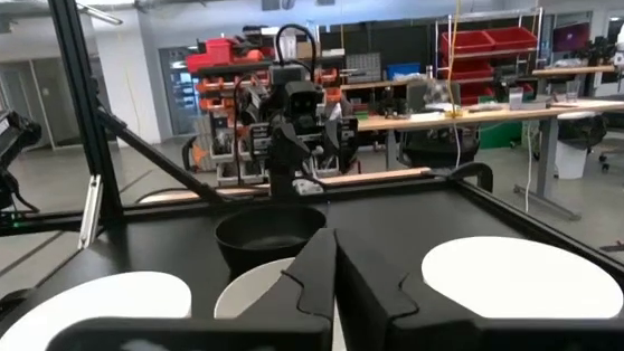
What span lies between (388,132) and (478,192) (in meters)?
2.197

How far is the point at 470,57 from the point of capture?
4.237m

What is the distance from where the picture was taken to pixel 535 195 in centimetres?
307.6

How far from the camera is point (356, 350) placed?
79mm

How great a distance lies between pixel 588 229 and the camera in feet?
8.099

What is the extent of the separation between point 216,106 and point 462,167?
1.852m

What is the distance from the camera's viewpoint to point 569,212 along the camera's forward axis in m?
2.707

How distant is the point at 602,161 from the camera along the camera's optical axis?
12.184 ft

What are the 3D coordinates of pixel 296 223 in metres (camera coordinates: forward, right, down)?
(0.576, -0.025, 0.076)

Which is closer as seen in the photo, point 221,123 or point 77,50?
point 77,50

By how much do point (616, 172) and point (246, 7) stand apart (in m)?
4.453

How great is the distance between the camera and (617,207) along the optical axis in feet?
9.060

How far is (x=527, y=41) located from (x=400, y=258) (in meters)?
4.608

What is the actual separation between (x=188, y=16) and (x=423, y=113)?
3.498m

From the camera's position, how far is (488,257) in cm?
40.6

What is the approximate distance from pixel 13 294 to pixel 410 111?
9.380 feet

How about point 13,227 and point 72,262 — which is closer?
point 72,262

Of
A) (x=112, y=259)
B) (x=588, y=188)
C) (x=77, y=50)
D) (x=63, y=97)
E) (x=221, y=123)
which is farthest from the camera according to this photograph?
(x=63, y=97)

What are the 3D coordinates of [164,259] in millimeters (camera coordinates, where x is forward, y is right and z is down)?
(545, -227, 130)

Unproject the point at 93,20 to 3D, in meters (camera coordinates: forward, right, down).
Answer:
(4.571, -2.832, -2.005)

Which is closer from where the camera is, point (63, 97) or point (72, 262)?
point (72, 262)

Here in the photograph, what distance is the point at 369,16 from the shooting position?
458.6cm

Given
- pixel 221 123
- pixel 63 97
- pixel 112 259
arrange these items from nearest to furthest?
pixel 112 259 < pixel 221 123 < pixel 63 97
